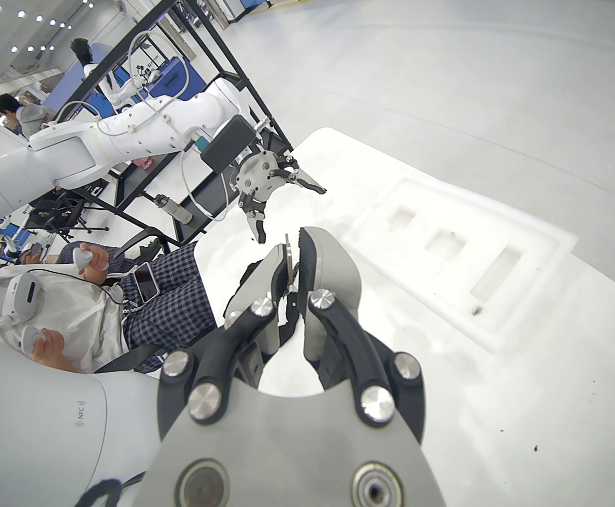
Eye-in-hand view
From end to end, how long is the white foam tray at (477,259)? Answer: 31.1 centimeters.
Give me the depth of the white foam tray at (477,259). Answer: 35.1 centimeters.
